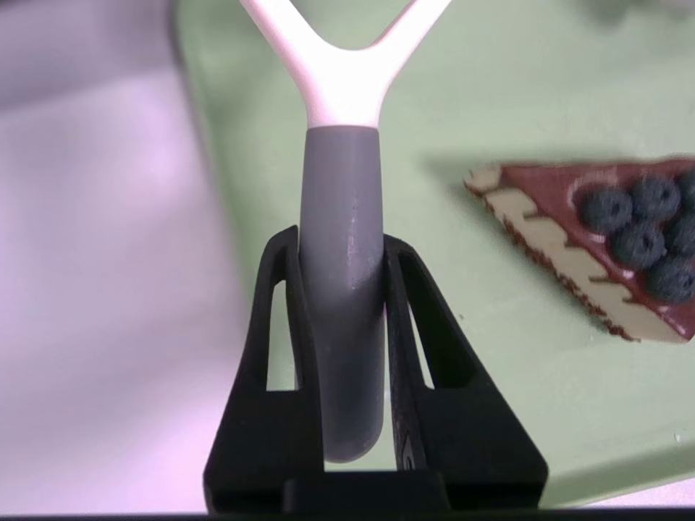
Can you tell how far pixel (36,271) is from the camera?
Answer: The depth is 19.5 centimeters.
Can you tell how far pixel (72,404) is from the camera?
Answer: The depth is 19.6 centimeters.
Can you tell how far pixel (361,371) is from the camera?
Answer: The depth is 12.8 centimeters.
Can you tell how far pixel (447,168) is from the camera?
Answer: The depth is 21.0 centimeters.
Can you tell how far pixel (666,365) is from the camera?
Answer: The depth is 21.8 centimeters.
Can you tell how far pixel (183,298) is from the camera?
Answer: The depth is 20.1 centimeters.
